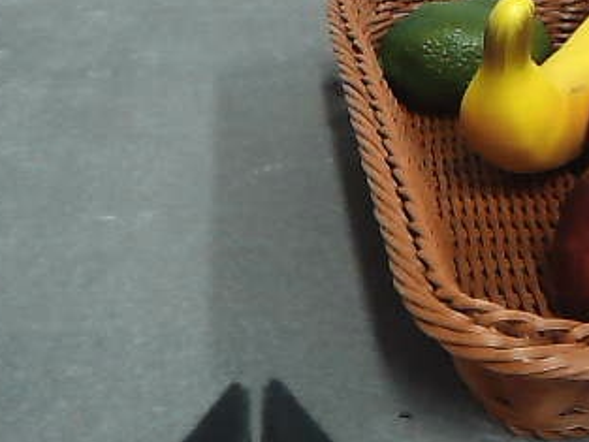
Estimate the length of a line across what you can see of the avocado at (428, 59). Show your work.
Real size ≈ 5.3 cm
Opposite edges: (416, 108), (443, 3)
Apparent size = √((443 - 416)² + (108 - 3)²) = 108 px
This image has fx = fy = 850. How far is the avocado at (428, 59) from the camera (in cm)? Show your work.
Distance from the camera = focal length × real size / apparent size = 850 × 5.3 / 108 = 41.7 cm
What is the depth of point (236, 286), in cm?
33.4
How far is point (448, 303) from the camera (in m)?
0.228
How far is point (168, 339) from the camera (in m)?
0.309
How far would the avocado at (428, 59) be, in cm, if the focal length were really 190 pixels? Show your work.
Distance from the camera = focal length × real size / apparent size = 190 × 5.3 / 108 = 9.3 cm
